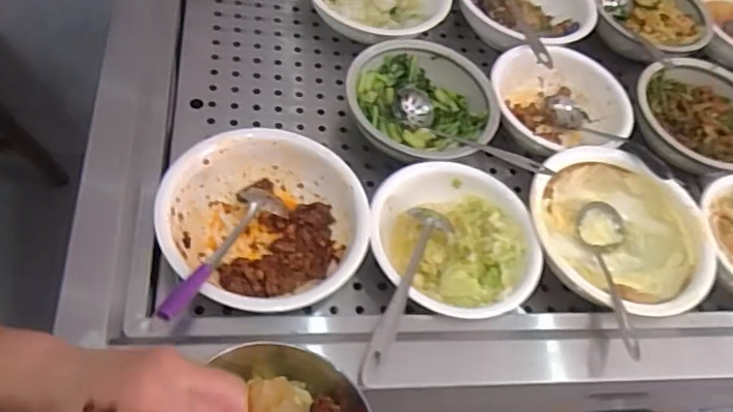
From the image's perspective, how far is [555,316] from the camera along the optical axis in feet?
2.55

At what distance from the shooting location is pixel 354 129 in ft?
3.12

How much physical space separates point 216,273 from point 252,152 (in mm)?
169

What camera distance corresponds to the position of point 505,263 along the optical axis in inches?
31.66

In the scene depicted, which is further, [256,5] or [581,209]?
[256,5]

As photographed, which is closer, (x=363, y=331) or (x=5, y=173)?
(x=363, y=331)

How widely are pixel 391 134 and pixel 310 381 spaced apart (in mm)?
418

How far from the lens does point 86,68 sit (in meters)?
1.37

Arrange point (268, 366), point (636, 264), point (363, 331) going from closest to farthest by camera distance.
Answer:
point (268, 366) < point (363, 331) < point (636, 264)

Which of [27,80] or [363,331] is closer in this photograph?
[363,331]

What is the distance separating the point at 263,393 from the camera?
49.2cm

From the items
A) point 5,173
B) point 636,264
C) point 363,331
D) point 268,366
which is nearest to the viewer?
point 268,366

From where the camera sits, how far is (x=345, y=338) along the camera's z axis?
697 mm

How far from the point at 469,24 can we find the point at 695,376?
25.65 inches

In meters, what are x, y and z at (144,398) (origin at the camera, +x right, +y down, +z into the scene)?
(-0.114, 0.098, 0.323)

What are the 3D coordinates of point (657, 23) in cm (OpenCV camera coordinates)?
(52.3, -32.9, 114.0)

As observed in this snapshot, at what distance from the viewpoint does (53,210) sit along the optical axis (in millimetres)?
1597

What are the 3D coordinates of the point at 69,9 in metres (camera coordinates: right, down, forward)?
(-0.594, -0.392, 1.247)

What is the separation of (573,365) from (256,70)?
0.62 meters

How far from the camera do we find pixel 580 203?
3.062ft

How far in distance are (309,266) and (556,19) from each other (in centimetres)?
70.4

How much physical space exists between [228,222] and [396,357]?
11.02 inches

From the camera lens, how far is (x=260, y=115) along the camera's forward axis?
933 mm
